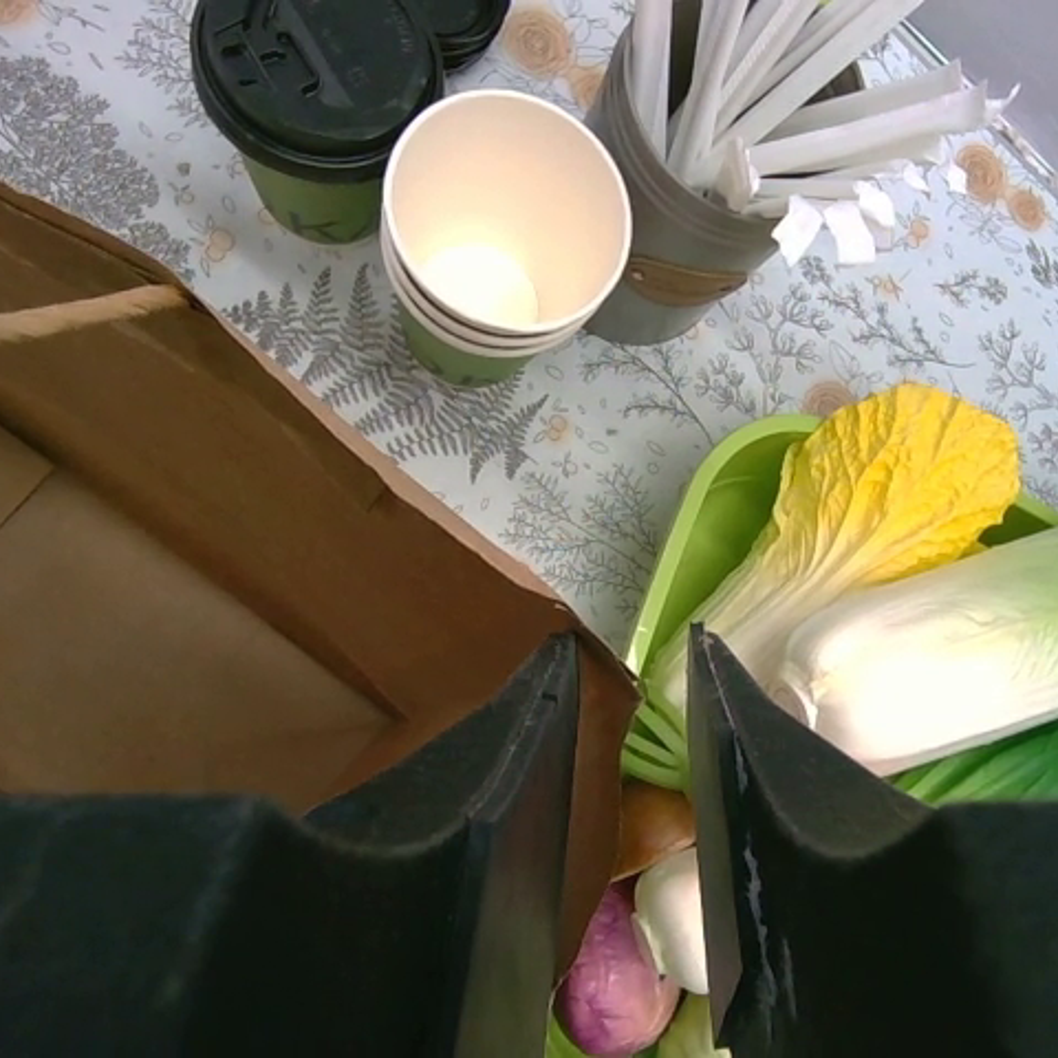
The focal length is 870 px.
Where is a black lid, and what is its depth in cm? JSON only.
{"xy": [314, 87], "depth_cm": 31.5}
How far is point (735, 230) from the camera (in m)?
0.331
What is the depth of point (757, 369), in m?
0.493
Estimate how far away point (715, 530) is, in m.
0.464
